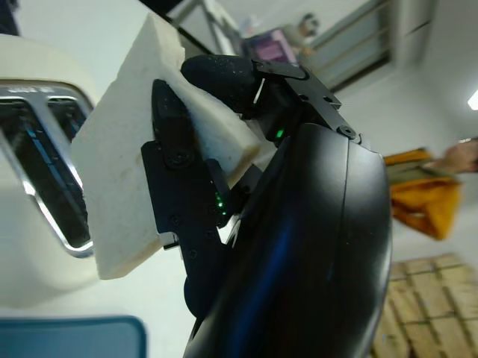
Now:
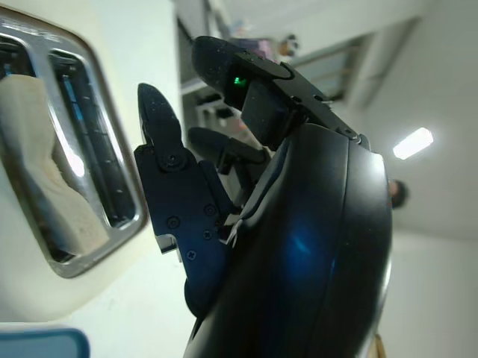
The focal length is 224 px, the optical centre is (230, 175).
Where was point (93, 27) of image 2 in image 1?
[80, 73]
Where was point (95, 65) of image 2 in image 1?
[87, 101]
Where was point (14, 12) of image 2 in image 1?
[16, 79]
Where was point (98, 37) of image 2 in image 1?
[86, 79]
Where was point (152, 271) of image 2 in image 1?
hidden
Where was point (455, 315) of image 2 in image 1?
out of view
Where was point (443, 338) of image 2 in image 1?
out of view
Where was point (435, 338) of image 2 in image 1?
out of view
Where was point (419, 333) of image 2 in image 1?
out of view
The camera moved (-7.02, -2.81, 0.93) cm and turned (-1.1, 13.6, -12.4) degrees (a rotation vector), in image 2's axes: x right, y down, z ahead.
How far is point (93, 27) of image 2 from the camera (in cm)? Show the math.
Same point in image 1: (80, 73)
Lens distortion: small
With the camera's turn undone = (80, 73) rotated by (1.1, -13.6, 12.4) degrees = (19, 2)
Parallax in x = 19 - 93 = -74 px
Pixels from centre = 19 - 230 = -211 px
Depth = (focal length × move right - pixels from centre × move ahead) / parallax = (224 × (-7.02) - (-211) × 0.93) / (-74) = (-1572.48 - (-196.23)) / (-74) = -1376.25 / (-74) = 18.6 cm
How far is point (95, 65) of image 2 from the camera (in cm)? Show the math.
Same point in image 1: (87, 101)
Lens distortion: small
With the camera's turn undone = (87, 101) rotated by (1.1, -13.6, 12.4) degrees = (22, 39)
Parallax in x = 22 - 95 = -73 px
Pixels from centre = 22 - 230 = -208 px
Depth = (focal length × move right - pixels from centre × move ahead) / parallax = (224 × (-7.02) - (-208) × 0.93) / (-73) = (-1572.48 - (-193.44)) / (-73) = -1379.04 / (-73) = 18.9 cm
